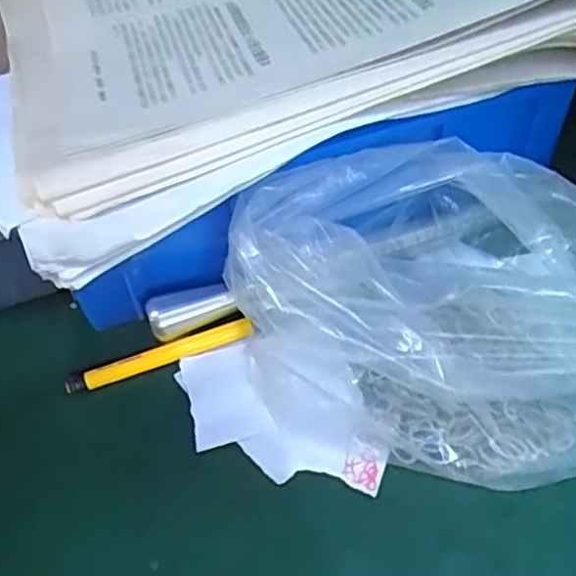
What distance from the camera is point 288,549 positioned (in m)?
0.27

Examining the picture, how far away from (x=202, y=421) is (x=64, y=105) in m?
0.15

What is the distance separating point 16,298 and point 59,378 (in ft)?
0.19

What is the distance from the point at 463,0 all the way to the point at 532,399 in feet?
0.57

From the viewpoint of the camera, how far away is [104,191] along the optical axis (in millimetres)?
260

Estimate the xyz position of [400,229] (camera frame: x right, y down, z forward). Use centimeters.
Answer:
(5.6, -2.9, 33.4)

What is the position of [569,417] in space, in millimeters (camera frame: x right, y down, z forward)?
(122, 56, 294)

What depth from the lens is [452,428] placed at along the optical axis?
0.30m

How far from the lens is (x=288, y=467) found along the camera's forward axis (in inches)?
11.57

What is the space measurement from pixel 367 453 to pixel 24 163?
185 millimetres

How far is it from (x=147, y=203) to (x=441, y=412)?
0.15 metres

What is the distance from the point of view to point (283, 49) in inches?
11.44

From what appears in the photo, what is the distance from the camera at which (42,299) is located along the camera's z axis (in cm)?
36.1

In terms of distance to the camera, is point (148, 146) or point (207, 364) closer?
point (148, 146)

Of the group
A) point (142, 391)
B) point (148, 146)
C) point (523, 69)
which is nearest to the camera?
point (148, 146)

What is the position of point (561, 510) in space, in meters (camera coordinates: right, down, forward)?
(0.111, 0.090, 0.275)

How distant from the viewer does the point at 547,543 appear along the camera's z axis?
0.27 meters

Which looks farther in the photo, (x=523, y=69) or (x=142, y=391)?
(x=142, y=391)

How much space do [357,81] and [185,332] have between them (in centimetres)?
14.5

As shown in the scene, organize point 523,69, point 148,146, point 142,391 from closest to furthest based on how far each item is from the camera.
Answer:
point 148,146 → point 523,69 → point 142,391

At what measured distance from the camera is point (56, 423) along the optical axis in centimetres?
31.5

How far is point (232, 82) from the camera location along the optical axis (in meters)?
0.28

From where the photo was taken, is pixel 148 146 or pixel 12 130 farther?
pixel 12 130
